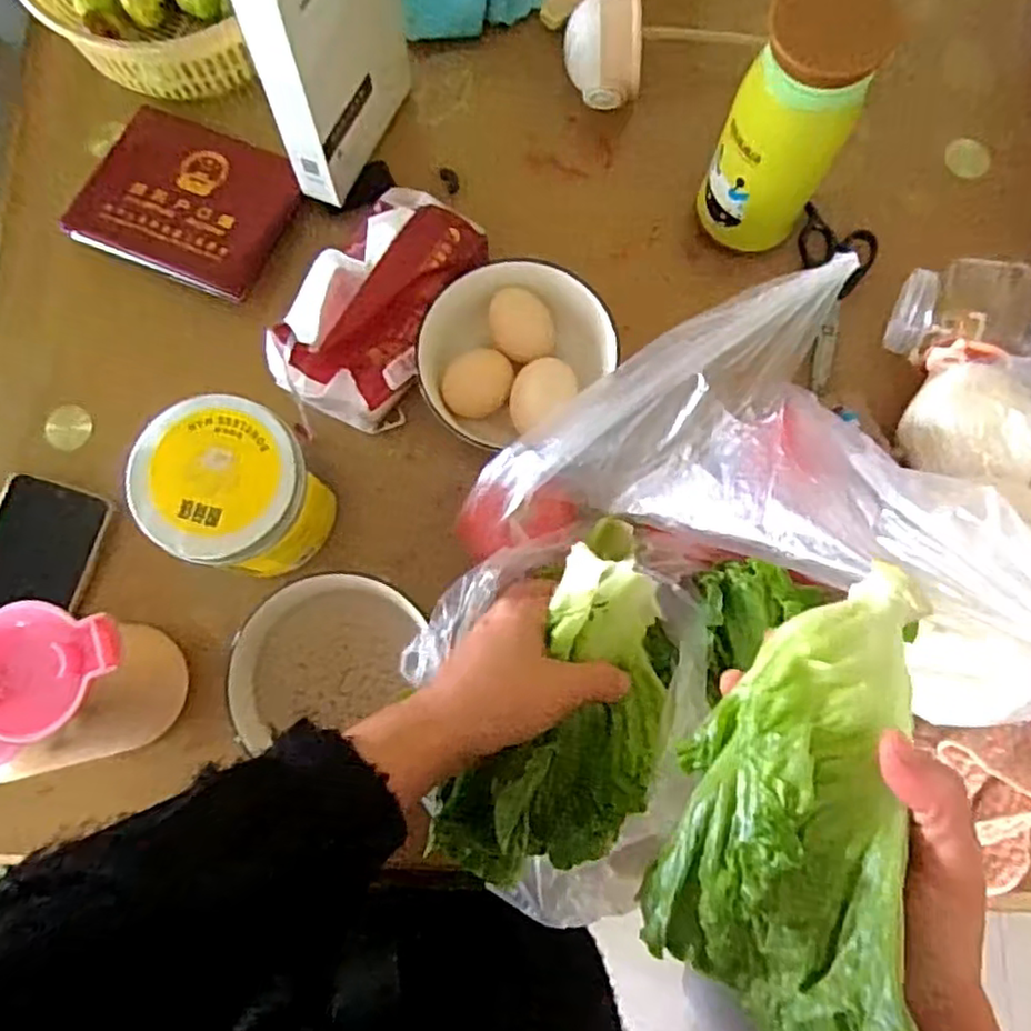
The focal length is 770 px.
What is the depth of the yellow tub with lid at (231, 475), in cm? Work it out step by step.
Edges: (125, 499), (337, 500)
Actual size parallel to the image plane ≈ 13.2 cm
Size in the image = √((337 − 125)² + (500 − 499)²) = 212 px
Distance = focal length × actual size ÷ size in the image = 770 × 13.2 ÷ 212 = 47.9 cm
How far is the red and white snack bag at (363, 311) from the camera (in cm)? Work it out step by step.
Edges: (433, 196), (319, 411)
Actual size parallel to the image plane ≈ 15.8 cm
Size in the image = √((433 − 319)² + (411 − 196)²) = 243 px
Distance = focal length × actual size ÷ size in the image = 770 × 15.8 ÷ 243 = 50.1 cm
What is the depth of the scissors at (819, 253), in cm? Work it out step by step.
Edges: (869, 229), (809, 388)
Actual size parallel to the image plane ≈ 12.1 cm
Size in the image = √((869 − 809)² + (388 − 229)²) = 170 px
Distance = focal length × actual size ÷ size in the image = 770 × 12.1 ÷ 170 = 54.8 cm
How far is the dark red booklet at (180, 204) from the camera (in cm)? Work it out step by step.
Edges: (97, 165), (279, 239)
Actual size parallel to the image plane ≈ 14.1 cm
Size in the image = √((279 − 97)² + (239 − 165)²) = 196 px
Distance = focal length × actual size ÷ size in the image = 770 × 14.1 ÷ 196 = 55.4 cm
